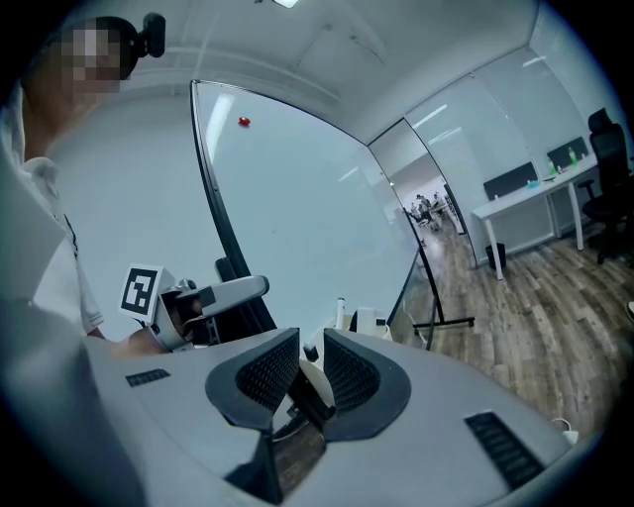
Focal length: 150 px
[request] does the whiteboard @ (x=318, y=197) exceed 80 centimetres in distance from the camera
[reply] No.
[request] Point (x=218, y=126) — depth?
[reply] Around 27.3 centimetres.
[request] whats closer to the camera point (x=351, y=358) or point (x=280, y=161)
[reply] Point (x=351, y=358).
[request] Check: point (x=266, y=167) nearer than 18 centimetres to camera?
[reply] No.
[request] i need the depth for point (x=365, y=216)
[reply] Around 56.5 centimetres.
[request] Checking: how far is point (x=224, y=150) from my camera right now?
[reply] Around 26.8 centimetres.
